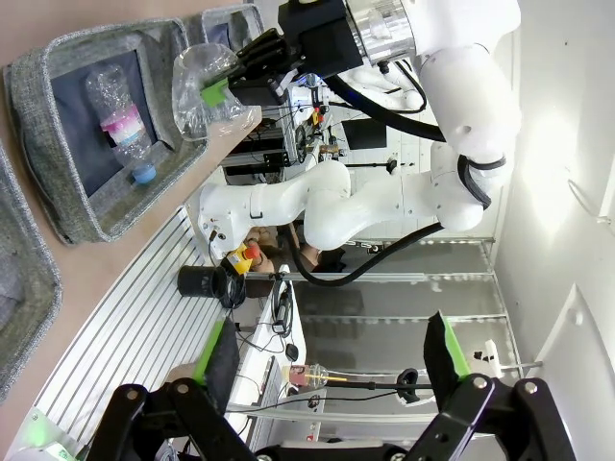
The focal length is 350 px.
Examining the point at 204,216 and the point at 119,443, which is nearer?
the point at 119,443

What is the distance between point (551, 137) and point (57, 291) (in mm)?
3031

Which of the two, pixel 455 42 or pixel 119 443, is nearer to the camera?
pixel 119 443

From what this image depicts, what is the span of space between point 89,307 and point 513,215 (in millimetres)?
3632

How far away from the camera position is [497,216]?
3522mm

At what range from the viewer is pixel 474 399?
0.281 ft

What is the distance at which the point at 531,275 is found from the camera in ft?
8.74

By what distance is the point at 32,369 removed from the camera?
0.27 meters

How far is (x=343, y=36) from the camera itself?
0.28m

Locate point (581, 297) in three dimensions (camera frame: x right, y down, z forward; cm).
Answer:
(185.4, 41.6, 184.6)

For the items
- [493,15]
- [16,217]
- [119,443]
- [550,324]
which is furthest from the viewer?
[550,324]

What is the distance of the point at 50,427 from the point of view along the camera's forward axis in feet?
1.24

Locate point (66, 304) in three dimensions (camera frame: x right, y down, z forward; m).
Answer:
(-0.288, 0.081, 0.335)

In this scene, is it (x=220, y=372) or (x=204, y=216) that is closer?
(x=220, y=372)

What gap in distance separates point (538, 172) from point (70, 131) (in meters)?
3.17

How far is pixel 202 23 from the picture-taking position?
48.9cm

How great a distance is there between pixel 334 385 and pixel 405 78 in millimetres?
1660

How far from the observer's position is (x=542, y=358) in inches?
89.80

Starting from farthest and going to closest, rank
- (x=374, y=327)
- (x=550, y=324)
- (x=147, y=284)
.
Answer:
(x=374, y=327)
(x=550, y=324)
(x=147, y=284)

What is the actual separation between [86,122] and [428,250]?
397.2 centimetres

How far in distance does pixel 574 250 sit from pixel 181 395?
8.688 feet

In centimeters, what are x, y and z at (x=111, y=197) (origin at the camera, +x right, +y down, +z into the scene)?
(-26.3, -5.2, 40.8)

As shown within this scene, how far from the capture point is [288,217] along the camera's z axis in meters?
0.88
